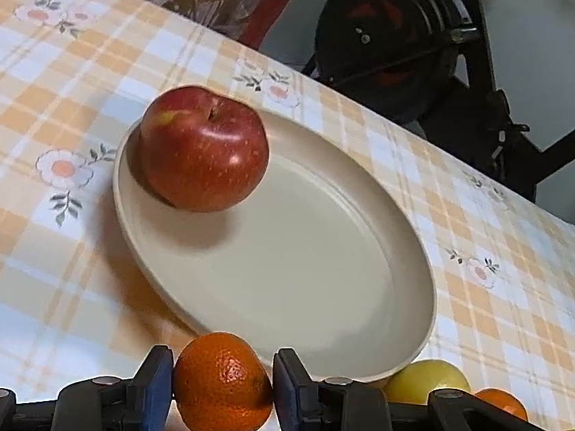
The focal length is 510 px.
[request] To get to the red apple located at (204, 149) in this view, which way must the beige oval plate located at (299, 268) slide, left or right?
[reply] Left.
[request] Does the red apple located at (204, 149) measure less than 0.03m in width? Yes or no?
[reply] No.
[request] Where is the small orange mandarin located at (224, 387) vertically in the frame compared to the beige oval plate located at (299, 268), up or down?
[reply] Down.
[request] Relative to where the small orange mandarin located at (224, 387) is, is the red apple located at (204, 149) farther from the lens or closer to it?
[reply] Farther.
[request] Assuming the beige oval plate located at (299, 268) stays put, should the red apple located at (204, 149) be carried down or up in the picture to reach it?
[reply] Down.
